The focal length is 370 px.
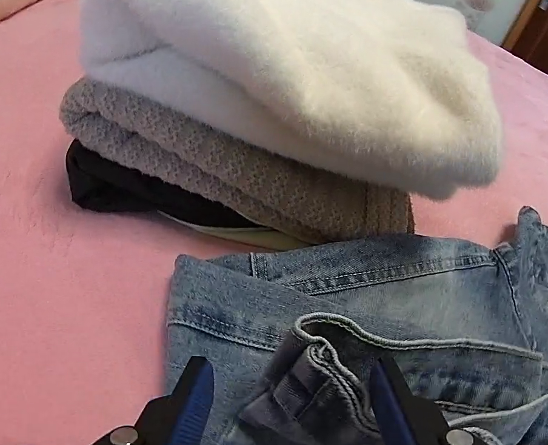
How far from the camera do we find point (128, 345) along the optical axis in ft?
0.617

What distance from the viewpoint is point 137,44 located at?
0.567 ft

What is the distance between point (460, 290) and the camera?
0.244m

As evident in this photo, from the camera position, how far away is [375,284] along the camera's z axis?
21.7 cm

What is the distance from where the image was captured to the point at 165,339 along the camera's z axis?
0.195 metres

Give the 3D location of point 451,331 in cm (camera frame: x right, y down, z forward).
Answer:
(11.9, 7.0, 22.2)

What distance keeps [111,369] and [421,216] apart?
0.910ft

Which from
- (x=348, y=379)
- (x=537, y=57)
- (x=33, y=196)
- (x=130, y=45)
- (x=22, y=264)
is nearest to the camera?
(x=348, y=379)

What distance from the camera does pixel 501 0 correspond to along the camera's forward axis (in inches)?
54.94

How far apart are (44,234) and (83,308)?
6.7cm

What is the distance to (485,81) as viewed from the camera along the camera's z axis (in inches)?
7.35

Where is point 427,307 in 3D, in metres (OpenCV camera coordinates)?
(0.099, 0.052, 0.221)

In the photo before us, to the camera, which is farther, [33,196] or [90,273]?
[33,196]

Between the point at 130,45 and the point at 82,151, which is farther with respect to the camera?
the point at 82,151

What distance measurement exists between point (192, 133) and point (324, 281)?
0.377 ft

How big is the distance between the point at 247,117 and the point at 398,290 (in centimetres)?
13.6

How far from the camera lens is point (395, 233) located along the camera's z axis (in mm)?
226

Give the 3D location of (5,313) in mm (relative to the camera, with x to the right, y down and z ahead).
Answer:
(-163, 48, 178)

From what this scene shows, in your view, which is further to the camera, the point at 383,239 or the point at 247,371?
the point at 383,239

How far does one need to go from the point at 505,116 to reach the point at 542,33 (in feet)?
7.208

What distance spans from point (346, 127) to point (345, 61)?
4.3cm

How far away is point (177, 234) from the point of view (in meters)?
0.247

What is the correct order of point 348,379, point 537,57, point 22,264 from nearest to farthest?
point 348,379
point 22,264
point 537,57
